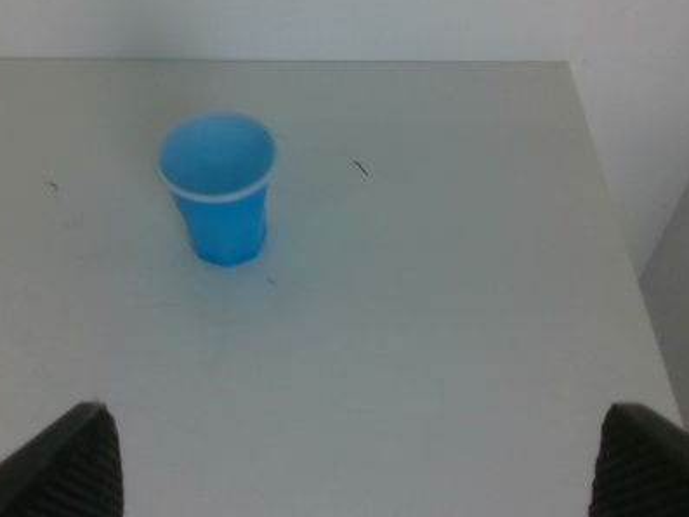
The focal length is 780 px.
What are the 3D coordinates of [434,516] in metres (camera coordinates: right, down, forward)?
(0.045, 0.128, 0.395)

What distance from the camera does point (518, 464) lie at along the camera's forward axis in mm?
414

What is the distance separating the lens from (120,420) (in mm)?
423

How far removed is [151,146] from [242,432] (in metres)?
0.23

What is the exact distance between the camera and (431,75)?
0.61 m

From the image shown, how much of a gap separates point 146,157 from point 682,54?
421mm

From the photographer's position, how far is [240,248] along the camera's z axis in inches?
18.80

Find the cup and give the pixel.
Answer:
[219, 189]

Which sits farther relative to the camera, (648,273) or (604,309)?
(648,273)

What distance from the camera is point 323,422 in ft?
1.40

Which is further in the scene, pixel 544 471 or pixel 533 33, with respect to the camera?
pixel 533 33

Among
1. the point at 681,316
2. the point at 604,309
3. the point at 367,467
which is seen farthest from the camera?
the point at 681,316

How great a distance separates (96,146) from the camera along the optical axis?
553 millimetres

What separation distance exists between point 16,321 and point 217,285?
121mm

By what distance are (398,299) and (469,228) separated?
0.248 ft

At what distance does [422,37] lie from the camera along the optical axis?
0.61m

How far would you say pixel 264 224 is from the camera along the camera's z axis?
0.49 metres

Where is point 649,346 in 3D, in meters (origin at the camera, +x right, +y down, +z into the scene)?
(0.175, 0.050, 0.460)
